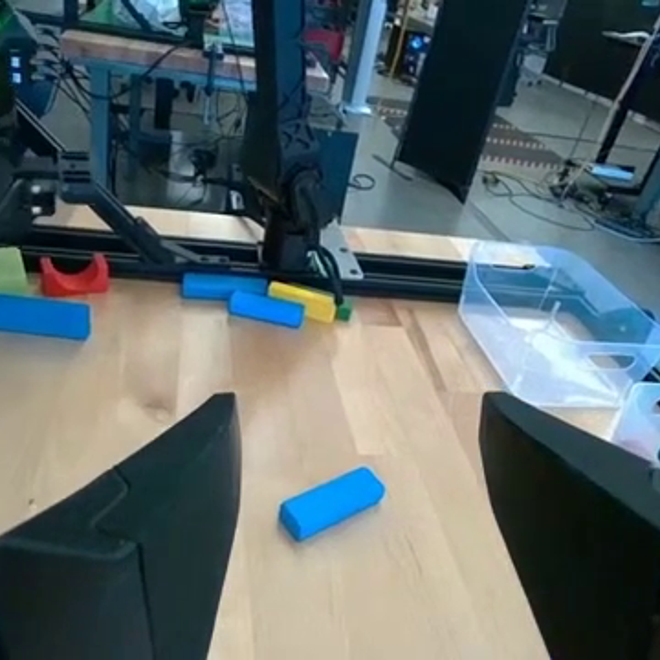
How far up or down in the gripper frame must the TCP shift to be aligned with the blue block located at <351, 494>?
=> 20 centimetres down in the wrist view.
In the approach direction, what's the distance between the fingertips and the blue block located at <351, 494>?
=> Looks like 25 centimetres.
